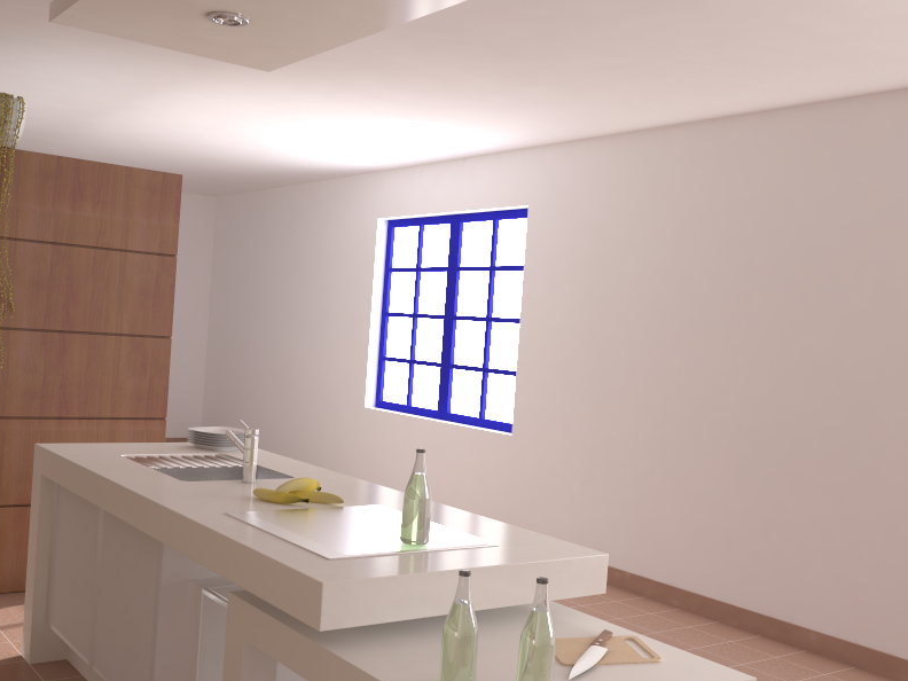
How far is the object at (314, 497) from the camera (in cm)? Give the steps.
Edges: (292, 494), (343, 499)
Actual size ≈ 14.9 cm
Size in the image = √((343 − 292)² + (499 − 494)²) = 51 px
Focal length ≈ 1020 px
Distance = focal length × actual size ÷ size in the image = 1020 × 14.9 ÷ 51 = 298.0 cm
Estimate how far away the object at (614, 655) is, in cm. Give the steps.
Edges: (555, 657), (656, 653)
Actual size ≈ 22.1 cm
Size in the image = √((656 − 555)² + (657 − 653)²) = 101 px
Distance = focal length × actual size ÷ size in the image = 1020 × 22.1 ÷ 101 = 223.2 cm
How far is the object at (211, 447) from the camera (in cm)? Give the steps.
Edges: (189, 443), (234, 446)
Actual size ≈ 18.2 cm
Size in the image = √((234 − 189)² + (446 − 443)²) = 45 px
Distance = focal length × actual size ÷ size in the image = 1020 × 18.2 ÷ 45 = 412.5 cm
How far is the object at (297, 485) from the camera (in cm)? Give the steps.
Edges: (276, 487), (320, 485)
Actual size ≈ 12.8 cm
Size in the image = √((320 − 276)² + (487 − 485)²) = 44 px
Distance = focal length × actual size ÷ size in the image = 1020 × 12.8 ÷ 44 = 296.7 cm
